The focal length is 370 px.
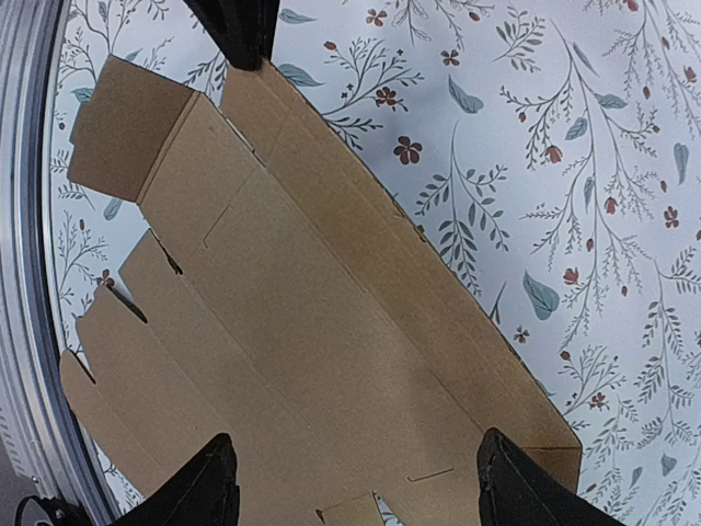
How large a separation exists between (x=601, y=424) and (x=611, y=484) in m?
0.071

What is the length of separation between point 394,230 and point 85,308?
25.1cm

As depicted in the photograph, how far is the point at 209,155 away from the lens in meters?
0.167

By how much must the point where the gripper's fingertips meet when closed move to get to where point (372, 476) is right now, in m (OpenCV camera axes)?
(0.011, 0.074, 0.102)

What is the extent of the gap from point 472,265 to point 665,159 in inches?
6.83

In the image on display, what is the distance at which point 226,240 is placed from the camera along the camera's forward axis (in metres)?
0.183

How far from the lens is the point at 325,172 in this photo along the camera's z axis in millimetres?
130

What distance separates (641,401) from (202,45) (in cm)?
41.2

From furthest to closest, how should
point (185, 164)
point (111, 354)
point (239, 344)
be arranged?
point (111, 354) > point (239, 344) > point (185, 164)

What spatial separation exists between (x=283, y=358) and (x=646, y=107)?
0.974 ft

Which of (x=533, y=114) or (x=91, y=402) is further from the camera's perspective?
(x=91, y=402)

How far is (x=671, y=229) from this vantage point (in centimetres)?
20.1

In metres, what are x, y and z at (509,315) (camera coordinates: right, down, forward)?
(0.097, 0.033, 0.215)

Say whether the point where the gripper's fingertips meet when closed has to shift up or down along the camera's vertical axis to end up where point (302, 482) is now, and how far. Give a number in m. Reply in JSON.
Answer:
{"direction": "down", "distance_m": 0.092}

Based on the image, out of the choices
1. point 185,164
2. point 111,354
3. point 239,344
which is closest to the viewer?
point 185,164

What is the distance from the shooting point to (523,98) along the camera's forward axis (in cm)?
20.3

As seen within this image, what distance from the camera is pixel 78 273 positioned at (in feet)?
0.767

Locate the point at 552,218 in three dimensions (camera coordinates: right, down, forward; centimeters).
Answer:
(12.4, -2.6, 20.8)

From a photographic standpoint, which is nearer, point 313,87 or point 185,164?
point 185,164

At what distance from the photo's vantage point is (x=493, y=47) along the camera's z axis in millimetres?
202

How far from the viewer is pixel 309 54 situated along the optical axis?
21.0cm

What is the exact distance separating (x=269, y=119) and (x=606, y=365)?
256 mm

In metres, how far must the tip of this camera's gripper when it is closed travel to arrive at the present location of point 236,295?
0.122

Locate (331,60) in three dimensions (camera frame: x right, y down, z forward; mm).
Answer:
(-13, -124, 210)

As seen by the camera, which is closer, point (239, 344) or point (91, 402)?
point (239, 344)

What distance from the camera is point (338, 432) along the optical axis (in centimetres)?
19.3

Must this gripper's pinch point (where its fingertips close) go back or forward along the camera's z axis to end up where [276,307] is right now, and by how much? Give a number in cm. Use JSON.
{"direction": "forward", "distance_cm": 9.0}
